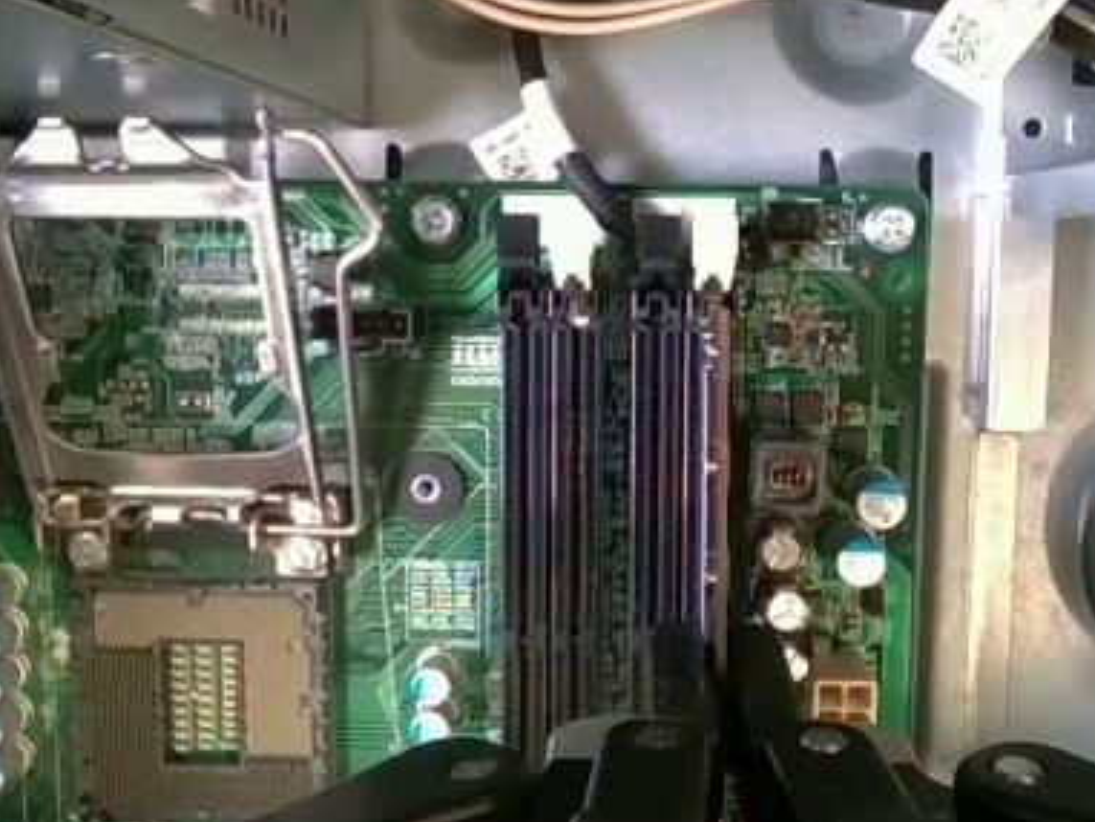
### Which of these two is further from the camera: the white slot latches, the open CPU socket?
The open CPU socket

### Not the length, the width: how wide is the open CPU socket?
4 cm

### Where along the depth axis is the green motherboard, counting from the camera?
19 cm

